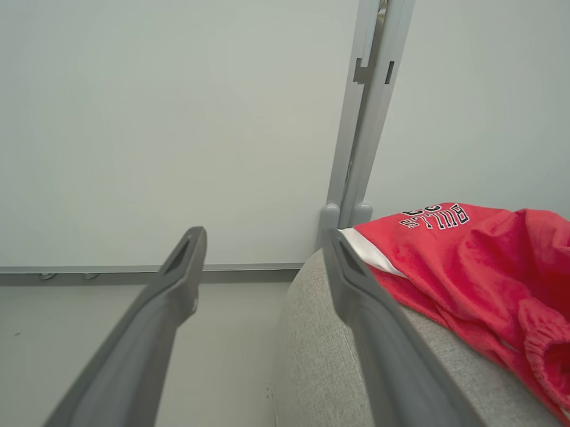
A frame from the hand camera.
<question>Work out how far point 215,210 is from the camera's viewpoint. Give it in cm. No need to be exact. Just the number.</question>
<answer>59</answer>
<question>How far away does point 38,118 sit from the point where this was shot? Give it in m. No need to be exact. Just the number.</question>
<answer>0.46</answer>
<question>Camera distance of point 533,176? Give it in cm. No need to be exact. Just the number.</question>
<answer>64</answer>
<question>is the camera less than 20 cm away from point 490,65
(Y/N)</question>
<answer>N</answer>
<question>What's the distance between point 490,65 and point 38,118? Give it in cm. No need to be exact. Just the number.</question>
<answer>77</answer>
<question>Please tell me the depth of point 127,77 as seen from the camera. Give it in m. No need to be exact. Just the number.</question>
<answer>0.45</answer>
